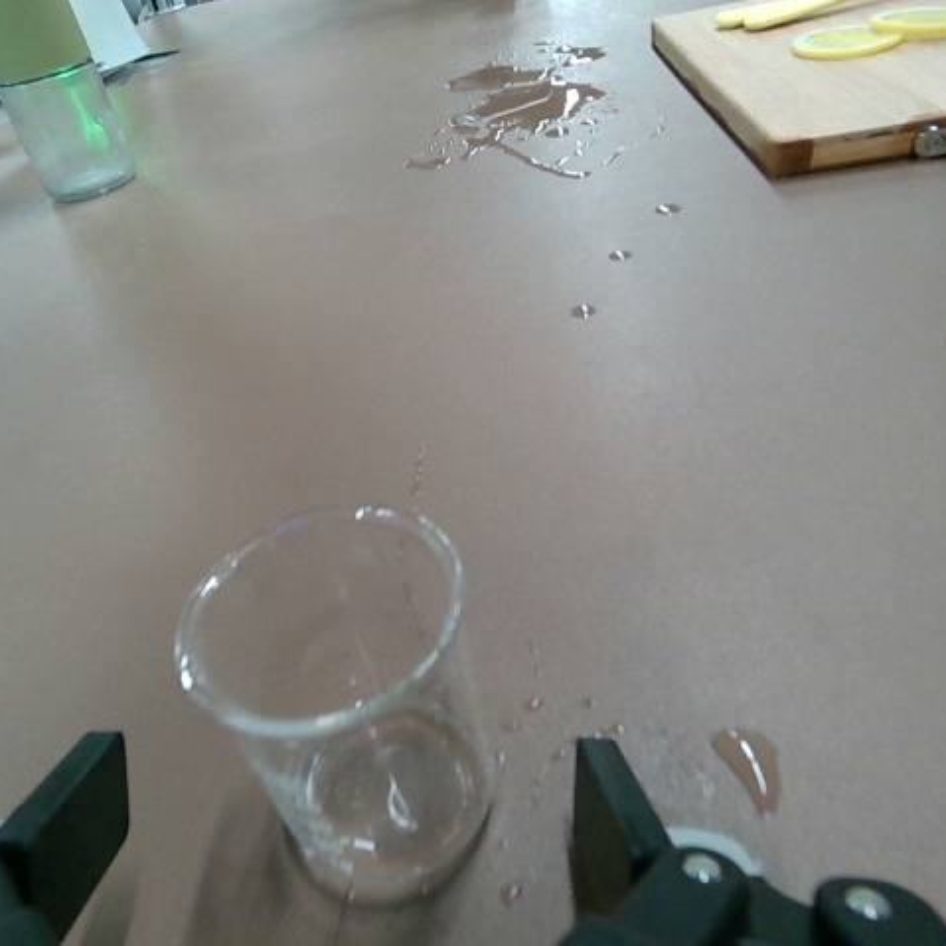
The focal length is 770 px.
- Which way is the cup at (316, 640) from the hand, and how far along each of the hand's axes (inches)? Digits only. Positive means right and down and forward.
= [-0.5, -0.5, 1.3]
